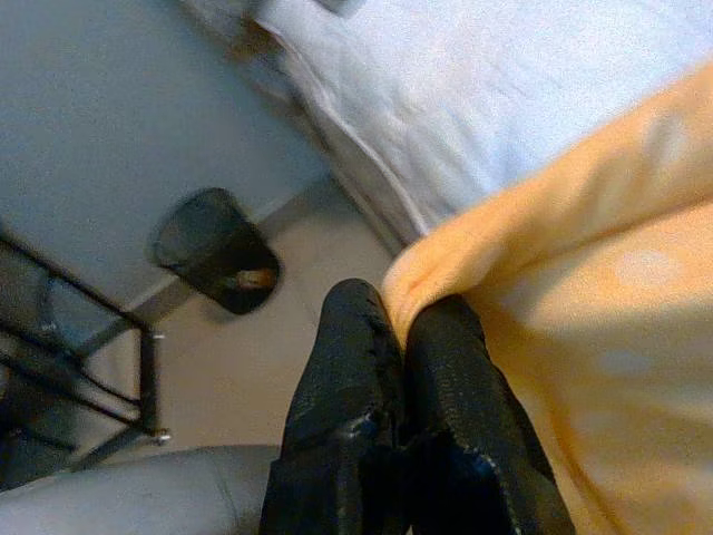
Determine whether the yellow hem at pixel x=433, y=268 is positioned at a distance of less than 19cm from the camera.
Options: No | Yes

Yes

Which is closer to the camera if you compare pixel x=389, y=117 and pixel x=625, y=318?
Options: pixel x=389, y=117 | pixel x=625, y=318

pixel x=625, y=318

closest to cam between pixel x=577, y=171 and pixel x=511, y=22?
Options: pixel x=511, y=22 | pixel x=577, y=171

pixel x=577, y=171

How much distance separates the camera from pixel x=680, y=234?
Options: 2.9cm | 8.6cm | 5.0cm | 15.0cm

8.6cm

